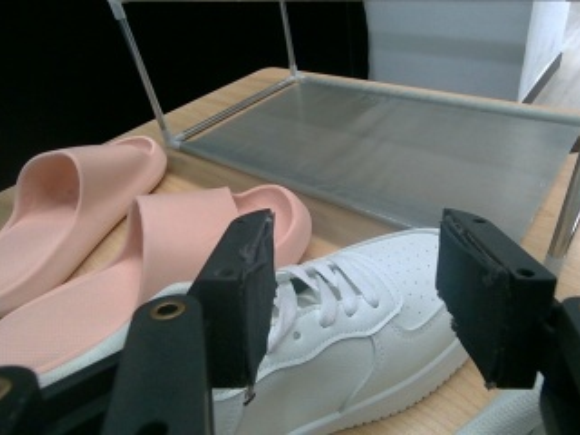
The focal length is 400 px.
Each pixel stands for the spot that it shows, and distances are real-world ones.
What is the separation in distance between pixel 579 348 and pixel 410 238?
0.20 m

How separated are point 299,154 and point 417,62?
5.098ft

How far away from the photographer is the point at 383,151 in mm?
445

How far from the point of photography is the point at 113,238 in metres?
0.41

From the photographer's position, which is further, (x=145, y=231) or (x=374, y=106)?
(x=374, y=106)

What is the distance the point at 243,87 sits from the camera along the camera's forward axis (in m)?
0.69

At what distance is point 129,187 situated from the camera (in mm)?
433

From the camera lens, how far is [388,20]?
1.76m

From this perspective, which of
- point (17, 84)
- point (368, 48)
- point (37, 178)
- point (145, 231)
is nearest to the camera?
point (145, 231)

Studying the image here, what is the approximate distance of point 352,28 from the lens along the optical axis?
1.62m

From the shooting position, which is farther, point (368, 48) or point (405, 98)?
point (368, 48)

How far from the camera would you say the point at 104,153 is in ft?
1.39

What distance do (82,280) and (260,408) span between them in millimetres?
213

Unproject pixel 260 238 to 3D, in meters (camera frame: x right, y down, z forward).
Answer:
(-0.007, 0.005, 0.090)

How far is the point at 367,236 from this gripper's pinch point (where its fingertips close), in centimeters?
23.7

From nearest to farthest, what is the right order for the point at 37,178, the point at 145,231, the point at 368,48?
the point at 145,231, the point at 37,178, the point at 368,48

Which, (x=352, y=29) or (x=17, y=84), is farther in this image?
(x=352, y=29)

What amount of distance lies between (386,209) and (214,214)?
158 millimetres

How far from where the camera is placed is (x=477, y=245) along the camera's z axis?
8.2 centimetres

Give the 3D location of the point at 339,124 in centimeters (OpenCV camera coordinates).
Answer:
(6.6, -12.3, 51.6)

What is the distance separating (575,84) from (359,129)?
6.350 ft

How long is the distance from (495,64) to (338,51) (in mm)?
653

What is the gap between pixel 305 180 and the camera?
0.43 meters

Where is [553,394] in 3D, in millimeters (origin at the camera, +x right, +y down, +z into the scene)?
(46, 31, 65)

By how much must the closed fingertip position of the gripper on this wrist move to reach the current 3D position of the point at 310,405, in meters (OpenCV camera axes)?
(-0.008, 0.084, 0.077)

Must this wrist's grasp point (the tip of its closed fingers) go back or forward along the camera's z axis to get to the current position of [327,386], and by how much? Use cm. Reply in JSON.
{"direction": "forward", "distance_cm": 7.5}

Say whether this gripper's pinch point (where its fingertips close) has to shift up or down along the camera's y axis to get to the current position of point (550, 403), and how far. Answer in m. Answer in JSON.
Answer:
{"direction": "down", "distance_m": 0.027}
